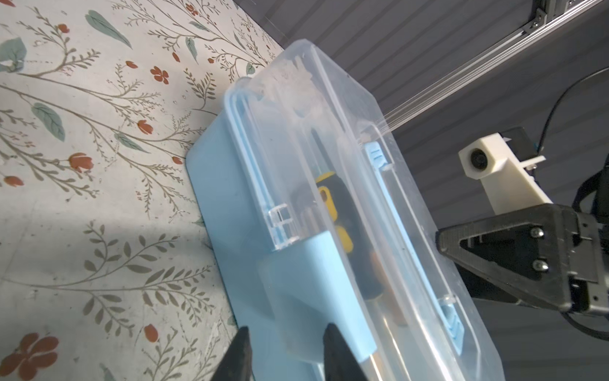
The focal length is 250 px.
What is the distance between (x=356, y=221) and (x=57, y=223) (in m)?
0.15

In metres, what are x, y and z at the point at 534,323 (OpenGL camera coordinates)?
(0.461, -0.250, -0.525)

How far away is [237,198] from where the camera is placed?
0.530 feet

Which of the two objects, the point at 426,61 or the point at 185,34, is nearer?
the point at 185,34

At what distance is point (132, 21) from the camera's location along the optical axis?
0.21 meters

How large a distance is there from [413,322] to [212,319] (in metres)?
0.12

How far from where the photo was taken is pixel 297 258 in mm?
114

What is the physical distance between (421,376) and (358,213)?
2.94 inches

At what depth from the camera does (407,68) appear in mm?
667

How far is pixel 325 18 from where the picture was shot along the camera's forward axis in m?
0.51

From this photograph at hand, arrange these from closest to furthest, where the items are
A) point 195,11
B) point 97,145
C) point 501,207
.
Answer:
1. point 97,145
2. point 501,207
3. point 195,11

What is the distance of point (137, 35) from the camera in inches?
8.34

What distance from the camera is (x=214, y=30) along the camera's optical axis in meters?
0.32

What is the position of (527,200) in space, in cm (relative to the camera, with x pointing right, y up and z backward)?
(18.7, -0.8, -22.3)

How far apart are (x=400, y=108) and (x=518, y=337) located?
585 millimetres

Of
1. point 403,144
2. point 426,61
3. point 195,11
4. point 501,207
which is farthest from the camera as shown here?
point 403,144

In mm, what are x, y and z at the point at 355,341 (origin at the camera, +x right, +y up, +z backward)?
(21, -58, -101)

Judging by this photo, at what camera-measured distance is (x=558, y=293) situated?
6.68 inches

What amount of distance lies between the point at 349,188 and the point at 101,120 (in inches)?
6.59

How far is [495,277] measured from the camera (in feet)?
0.59

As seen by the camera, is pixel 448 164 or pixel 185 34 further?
pixel 448 164

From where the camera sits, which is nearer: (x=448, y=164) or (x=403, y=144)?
(x=448, y=164)

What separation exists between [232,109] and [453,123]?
720mm
